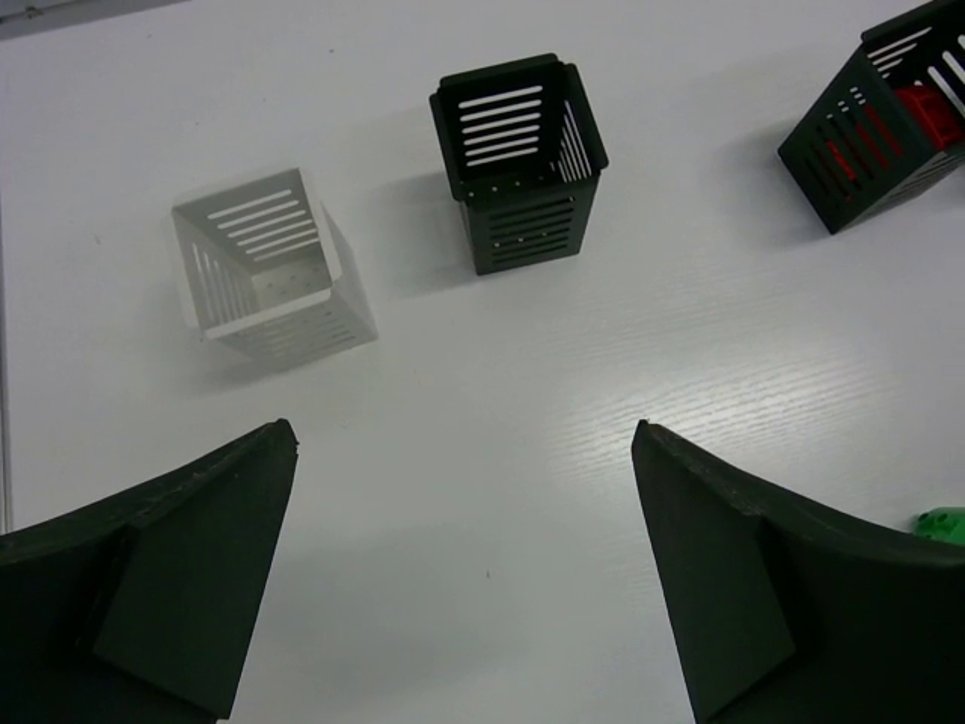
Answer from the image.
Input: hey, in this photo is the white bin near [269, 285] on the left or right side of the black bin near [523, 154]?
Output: left
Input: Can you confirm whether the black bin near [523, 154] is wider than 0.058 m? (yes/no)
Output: yes
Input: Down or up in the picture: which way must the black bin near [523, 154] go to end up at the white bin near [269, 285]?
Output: down
